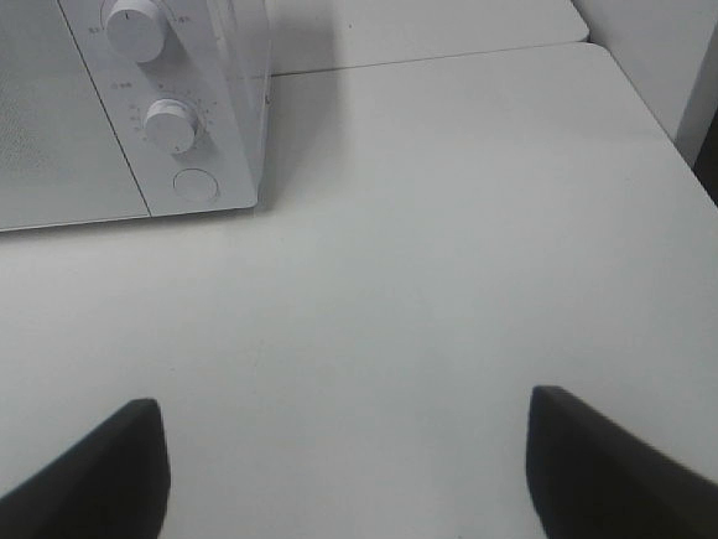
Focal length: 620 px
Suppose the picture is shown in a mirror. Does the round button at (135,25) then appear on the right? yes
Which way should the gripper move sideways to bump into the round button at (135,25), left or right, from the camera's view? left
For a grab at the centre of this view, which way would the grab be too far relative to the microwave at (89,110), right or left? right
